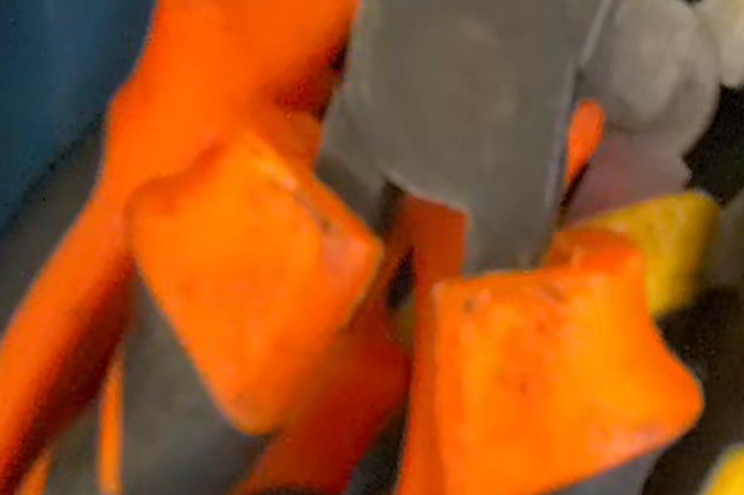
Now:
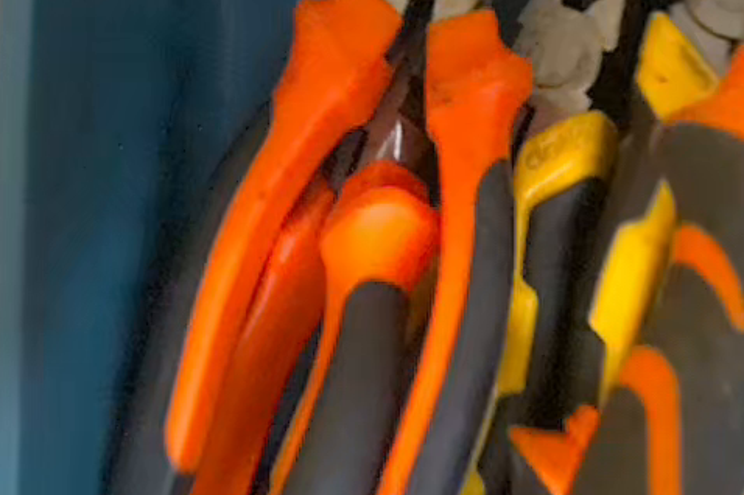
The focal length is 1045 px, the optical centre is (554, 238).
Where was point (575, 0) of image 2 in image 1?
out of view
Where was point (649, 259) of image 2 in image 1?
out of view
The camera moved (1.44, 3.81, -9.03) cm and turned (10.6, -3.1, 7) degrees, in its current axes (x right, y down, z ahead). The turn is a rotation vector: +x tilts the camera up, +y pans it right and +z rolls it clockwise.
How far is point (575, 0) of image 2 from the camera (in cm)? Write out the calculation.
Same point in image 1: out of view, so can't triangulate
Estimated depth ≈ 21.6 cm
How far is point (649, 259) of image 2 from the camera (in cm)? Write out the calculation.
Same point in image 1: out of view, so can't triangulate
Estimated depth ≈ 18.3 cm
